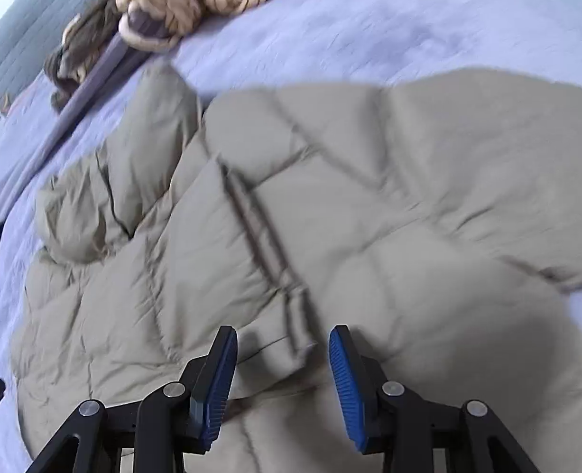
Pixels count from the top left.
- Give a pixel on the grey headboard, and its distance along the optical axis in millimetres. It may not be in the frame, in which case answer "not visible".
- not visible
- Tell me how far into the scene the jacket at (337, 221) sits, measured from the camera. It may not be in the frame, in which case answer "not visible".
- about 160 mm
